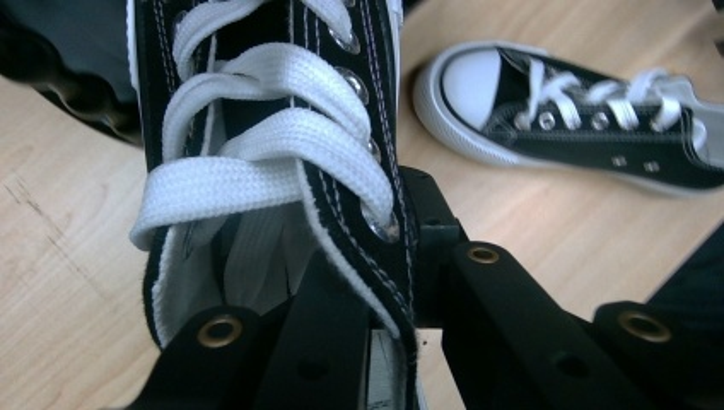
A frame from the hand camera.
The front-to-back separation from the spot at <340, 146> back to the spot at <398, 125> is 22.2 cm.
The distance from the camera to the spot at <93, 113> is 13.7 cm.
Looking through the camera, the spot at <315, 69> is about 7.5 cm away.
